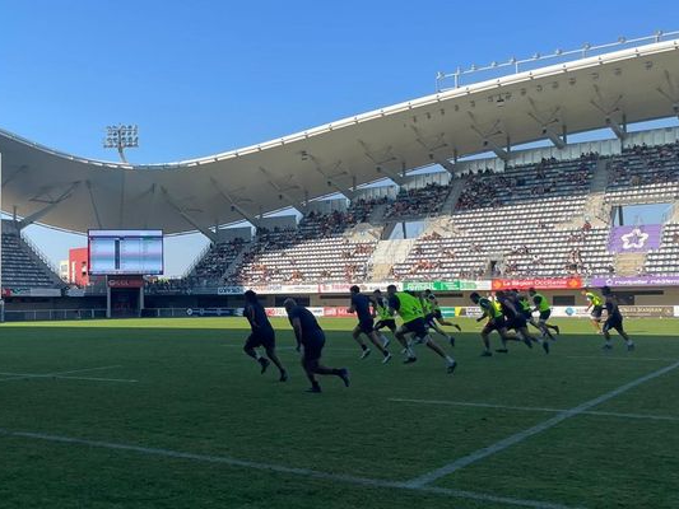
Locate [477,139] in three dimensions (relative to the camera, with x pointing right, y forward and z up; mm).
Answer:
(10598, 54223, 8881)

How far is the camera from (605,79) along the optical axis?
44.1 meters

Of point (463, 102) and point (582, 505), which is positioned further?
point (463, 102)

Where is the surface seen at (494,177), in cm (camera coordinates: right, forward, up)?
(1236, 5598, 613)

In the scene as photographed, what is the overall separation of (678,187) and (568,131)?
984 cm

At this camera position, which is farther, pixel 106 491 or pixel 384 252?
pixel 384 252

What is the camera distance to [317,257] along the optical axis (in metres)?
59.0

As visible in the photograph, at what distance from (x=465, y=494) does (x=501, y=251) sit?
4482 cm

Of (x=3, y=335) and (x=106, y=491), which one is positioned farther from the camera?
(x=3, y=335)

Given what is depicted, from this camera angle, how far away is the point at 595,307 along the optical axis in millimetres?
23292

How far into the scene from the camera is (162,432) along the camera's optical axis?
26.6ft

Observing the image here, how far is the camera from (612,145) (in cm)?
5208

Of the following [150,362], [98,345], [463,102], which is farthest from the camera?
[463,102]

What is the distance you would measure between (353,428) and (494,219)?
1787 inches

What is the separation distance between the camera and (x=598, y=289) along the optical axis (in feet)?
141

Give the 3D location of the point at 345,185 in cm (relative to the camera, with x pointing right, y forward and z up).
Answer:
(57, 6306, 621)

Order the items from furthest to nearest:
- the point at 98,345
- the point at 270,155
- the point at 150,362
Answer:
1. the point at 270,155
2. the point at 98,345
3. the point at 150,362

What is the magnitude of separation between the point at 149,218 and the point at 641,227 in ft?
138

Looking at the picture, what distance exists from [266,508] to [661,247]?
43180 mm

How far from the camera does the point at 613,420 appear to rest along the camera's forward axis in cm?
836

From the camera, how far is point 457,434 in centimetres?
769

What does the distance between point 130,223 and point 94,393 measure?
5663 cm

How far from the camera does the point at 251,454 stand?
6843mm
